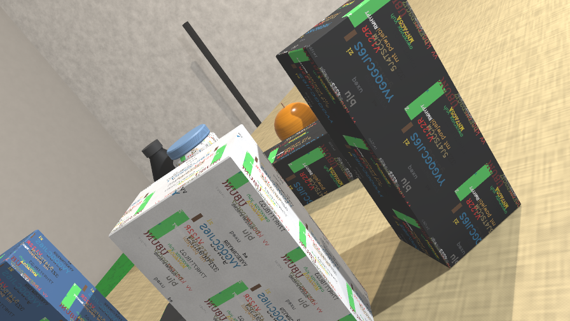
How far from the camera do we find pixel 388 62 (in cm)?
29.4

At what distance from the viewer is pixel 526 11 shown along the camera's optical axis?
2.186 feet

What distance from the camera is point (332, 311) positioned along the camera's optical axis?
0.294 m

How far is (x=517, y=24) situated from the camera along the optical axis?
2.120 ft

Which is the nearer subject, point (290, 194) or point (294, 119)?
point (290, 194)

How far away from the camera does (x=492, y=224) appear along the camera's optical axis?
336 millimetres

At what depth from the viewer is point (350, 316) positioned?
0.296m

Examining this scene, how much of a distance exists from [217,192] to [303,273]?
0.243 feet

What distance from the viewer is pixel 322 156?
0.542m

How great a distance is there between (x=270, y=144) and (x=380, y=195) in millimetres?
580

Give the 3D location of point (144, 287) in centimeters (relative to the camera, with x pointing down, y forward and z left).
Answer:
(18.7, 67.9, 20.6)

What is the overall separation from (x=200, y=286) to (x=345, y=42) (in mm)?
176

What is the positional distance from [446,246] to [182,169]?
19.2 centimetres

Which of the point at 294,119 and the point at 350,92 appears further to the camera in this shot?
the point at 294,119

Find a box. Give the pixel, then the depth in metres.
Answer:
(401, 126), 0.303 metres

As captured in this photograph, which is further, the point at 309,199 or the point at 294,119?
the point at 294,119

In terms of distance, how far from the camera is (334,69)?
284 mm

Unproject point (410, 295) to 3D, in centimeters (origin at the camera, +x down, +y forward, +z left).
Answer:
(9.7, 33.3, -9.1)
